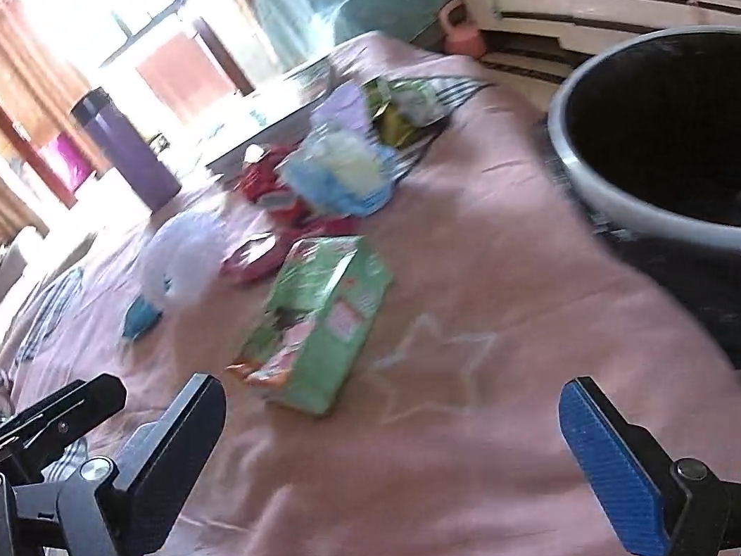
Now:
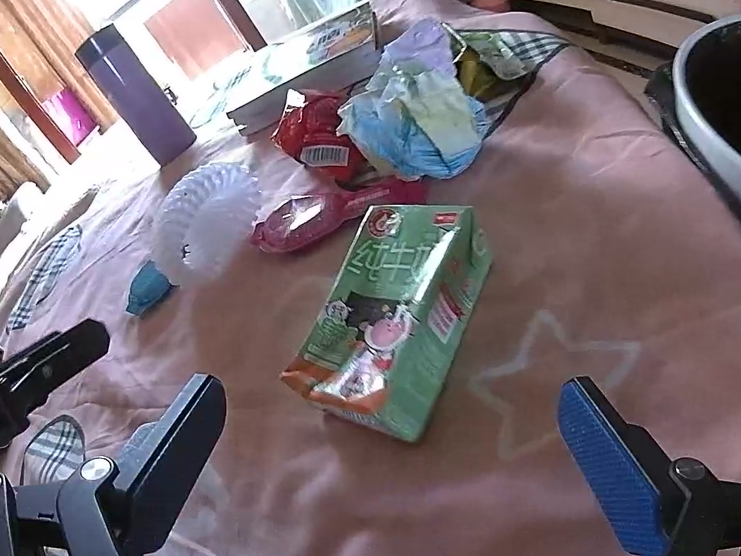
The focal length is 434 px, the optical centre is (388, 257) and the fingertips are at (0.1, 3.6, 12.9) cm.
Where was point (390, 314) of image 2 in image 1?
[302, 320]
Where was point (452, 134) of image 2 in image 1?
[363, 180]
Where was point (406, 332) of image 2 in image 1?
[309, 332]
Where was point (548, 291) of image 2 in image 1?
[430, 299]
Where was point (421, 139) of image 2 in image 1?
[340, 185]
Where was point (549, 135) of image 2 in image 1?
[451, 172]
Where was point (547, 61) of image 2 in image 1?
[463, 104]
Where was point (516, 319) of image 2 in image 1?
[404, 322]
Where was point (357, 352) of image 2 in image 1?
[278, 349]
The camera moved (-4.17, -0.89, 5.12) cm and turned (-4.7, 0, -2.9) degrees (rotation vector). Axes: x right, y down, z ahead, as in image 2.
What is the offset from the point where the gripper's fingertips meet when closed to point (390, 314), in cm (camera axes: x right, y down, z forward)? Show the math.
Match in image 1: (302, 320)
Lens distortion: small
Corrected for the turn = (302, 320) rotated by (4.7, 0, 2.9) degrees = (301, 280)
Shift in x = 301 - 390 = -89 px
Pixels from centre = 301 - 388 = -87 px
Depth = (focal length * move right - pixels from centre * move ahead) / shift = (434 * (-4.17) - (-87) * 5.12) / (-89) = (-1809.78 - (-445.44)) / (-89) = -1364.34 / (-89) = 15.3 cm
Right of the camera = (x - centre x) * depth / focal length = (390 - 388) * 15.3 / 434 = 0.1 cm
Down from the camera = (y - centre y) * depth / focal length = (314 - 257) * 15.3 / 434 = 2.0 cm
Offset = (right, down, depth) - fingertips = (0.1, 2.0, 15.3) - (0.1, 3.6, 12.9) = (0.0, -1.6, 2.4) cm
If I closed now, would that point be between the fingertips? no
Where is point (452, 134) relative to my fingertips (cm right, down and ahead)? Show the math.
Match in image 1: (363, 180)
Lens distortion: small
Corrected for the turn = (363, 180) rotated by (4.7, 0, 2.9) degrees = (367, 141)
Shift in x = 367 - 452 = -85 px
Pixels from centre = 367 - 388 = -21 px
Depth = (focal length * move right - pixels from centre * move ahead) / shift = (434 * (-4.17) - (-21) * 5.12) / (-85) = (-1809.78 - (-107.52)) / (-85) = -1702.26 / (-85) = 20.0 cm
Right of the camera = (x - centre x) * depth / focal length = (452 - 388) * 20.0 / 434 = 2.9 cm
Down from the camera = (y - centre y) * depth / focal length = (134 - 257) * 20.0 / 434 = -5.7 cm
Offset = (right, down, depth) - fingertips = (2.9, -5.7, 20.0) - (0.1, 3.6, 12.9) = (2.8, -9.3, 7.1) cm
If I closed now, would that point be between the fingertips? no
